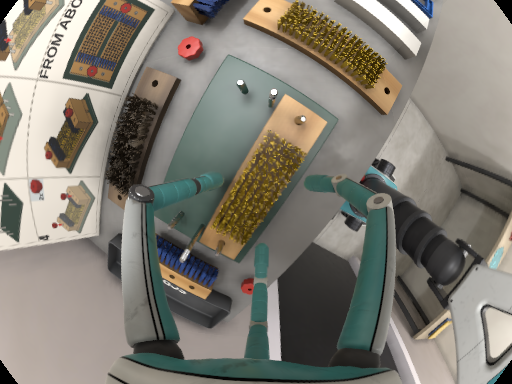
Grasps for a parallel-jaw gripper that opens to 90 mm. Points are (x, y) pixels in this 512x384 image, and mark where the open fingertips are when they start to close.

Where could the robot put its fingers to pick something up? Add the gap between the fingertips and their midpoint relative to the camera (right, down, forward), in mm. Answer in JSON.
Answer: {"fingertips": [[178, 65], [209, 37]], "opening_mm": 52, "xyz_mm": [-76, -172, 170]}

